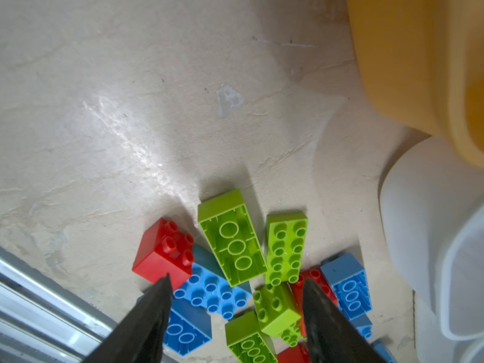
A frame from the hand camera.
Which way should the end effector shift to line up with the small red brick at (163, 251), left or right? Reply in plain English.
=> To bring the tool in line with the small red brick at (163, 251), nudge it left.
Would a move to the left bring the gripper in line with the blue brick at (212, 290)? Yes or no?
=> yes
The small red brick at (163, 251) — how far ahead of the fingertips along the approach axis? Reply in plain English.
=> Looking down the gripper's axis, the fingertips are behind the small red brick at (163, 251) by 32mm.
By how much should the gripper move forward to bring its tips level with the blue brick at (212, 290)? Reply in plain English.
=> The axial distance from the jaws to the blue brick at (212, 290) is 39mm.
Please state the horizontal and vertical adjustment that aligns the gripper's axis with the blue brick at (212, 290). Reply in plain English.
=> To line the gripper up with the blue brick at (212, 290) in its own frame, it should move 17mm left and 53mm down.
